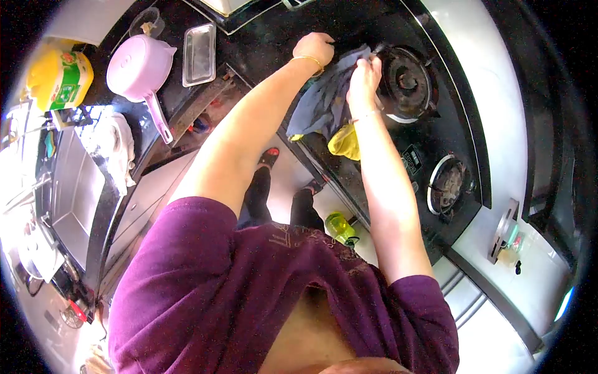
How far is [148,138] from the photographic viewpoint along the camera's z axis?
0.367 metres

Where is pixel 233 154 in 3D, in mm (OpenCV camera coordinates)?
(-66, -42, 208)

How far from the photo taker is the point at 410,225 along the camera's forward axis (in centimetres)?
25.1

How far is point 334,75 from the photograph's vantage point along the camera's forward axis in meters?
0.331

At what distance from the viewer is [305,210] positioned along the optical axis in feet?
3.592

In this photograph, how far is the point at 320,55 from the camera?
11.24 inches

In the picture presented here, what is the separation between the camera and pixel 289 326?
161 millimetres

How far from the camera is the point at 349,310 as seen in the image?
17.3 centimetres

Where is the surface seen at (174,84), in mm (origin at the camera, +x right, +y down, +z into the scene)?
(-274, -252, 336)

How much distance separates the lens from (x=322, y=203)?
150.1 cm

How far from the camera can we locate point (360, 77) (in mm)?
295

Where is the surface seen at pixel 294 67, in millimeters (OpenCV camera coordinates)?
(5, -204, 267)
